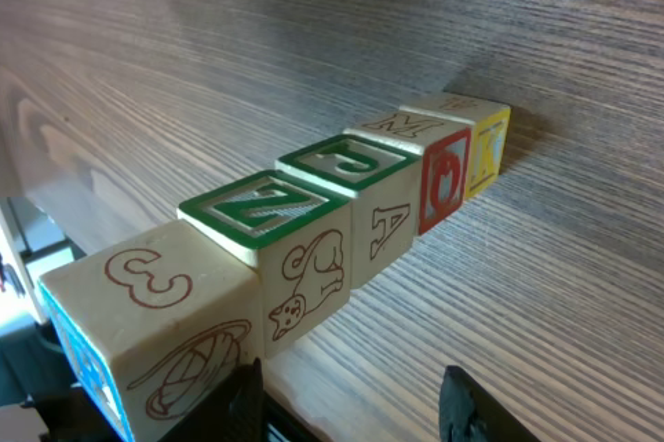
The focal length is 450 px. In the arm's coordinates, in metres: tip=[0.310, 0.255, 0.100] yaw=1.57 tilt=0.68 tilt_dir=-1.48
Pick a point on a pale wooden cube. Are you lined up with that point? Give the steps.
Pale wooden cube: at (270, 216)
Going straight down, the gripper lands at: (534, 209)
Offset right in the picture: about -0.027 m
Offset up in the picture: about 0.030 m
Picture right, in the arm's axes = (cos(yaw), sin(yaw)) = (cos(1.57), sin(1.57)) = (0.001, 1.000)
Picture up, in the arm's axes = (-sin(yaw), cos(yaw)) = (-1.000, 0.001)
Move = offset right * picture right + offset up * picture up = -0.027 * (0.001, 1.000) + 0.030 * (-1.000, 0.001) = (-0.030, -0.027) m
New position = tip + move = (0.310, 0.255) + (-0.030, -0.027) = (0.280, 0.228) m
Distance to move = sqrt((-0.030)^2 + (-0.027)^2) = 0.040 m
Lined up (within 0.02 m)? 0.040 >= 0.02, so no
